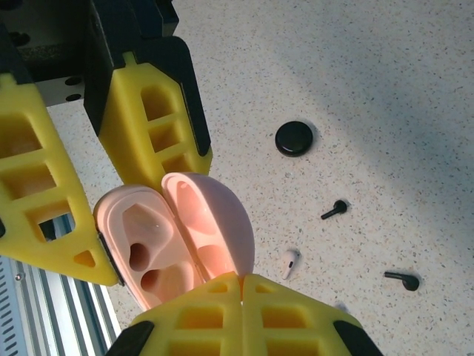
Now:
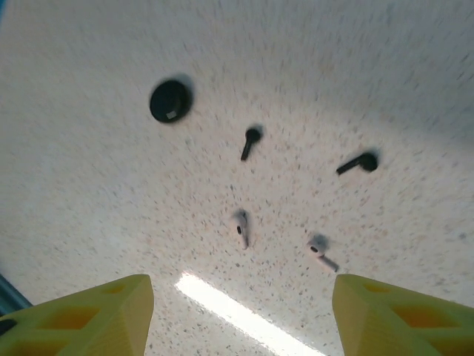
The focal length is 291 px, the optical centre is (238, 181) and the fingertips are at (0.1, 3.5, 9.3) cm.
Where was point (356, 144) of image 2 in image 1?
[409, 264]
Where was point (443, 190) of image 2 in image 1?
[449, 336]
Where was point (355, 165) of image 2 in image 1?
[399, 279]
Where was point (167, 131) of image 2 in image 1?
[275, 155]
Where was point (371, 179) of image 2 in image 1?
[404, 294]
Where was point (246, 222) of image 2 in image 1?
[296, 261]
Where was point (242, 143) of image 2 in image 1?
[328, 206]
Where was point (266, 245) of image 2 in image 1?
[301, 287]
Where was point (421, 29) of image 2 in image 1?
out of view
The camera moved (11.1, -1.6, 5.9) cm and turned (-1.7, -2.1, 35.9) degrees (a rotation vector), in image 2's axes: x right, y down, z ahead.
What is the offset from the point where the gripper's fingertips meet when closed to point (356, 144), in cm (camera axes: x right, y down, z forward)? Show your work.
Match in image 1: (409, 264)
Lens distortion: small
Corrected for the turn = (409, 264) rotated by (1.7, 2.1, -35.9) degrees = (437, 136)
Disparity in x = 437 - 356 = 81 px
Pixels from centre = 437 - 238 = 199 px
Depth = (focal length * move right - pixels from centre * move ahead) / disparity = (291 * 11.1 - 199 * 5.9) / 81 = (3230.1 - 1174.1) / 81 = 2056 / 81 = 25.4 cm
Right of the camera = (x - centre x) * depth / focal length = (356 - 238) * 25.4 / 291 = 10.3 cm
Down from the camera = (y - centre y) * depth / focal length = (144 - 181) * 25.4 / 291 = -3.2 cm
Offset = (right, down, depth) - fingertips = (10.3, -3.2, 25.4) - (0.1, 3.5, 9.3) = (10.2, -6.7, 16.1) cm
Between the fingers? no
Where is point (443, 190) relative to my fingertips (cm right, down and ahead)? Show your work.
Match in image 1: (449, 336)
Lens distortion: small
Corrected for the turn = (449, 336) rotated by (1.7, 2.1, -35.9) degrees = (514, 171)
Disparity in x = 514 - 443 = 71 px
Pixels from centre = 514 - 238 = 276 px
Depth = (focal length * move right - pixels from centre * move ahead) / disparity = (291 * 11.1 - 276 * 5.9) / 71 = (3230.1 - 1628.4) / 71 = 1601.7 / 71 = 22.6 cm
Right of the camera ≈ 16.2 cm
Down from the camera ≈ 0.7 cm
Offset = (right, down, depth) - fingertips = (16.2, 0.7, 22.6) - (0.1, 3.5, 9.3) = (16.1, -2.8, 13.3) cm
Between the fingers? no
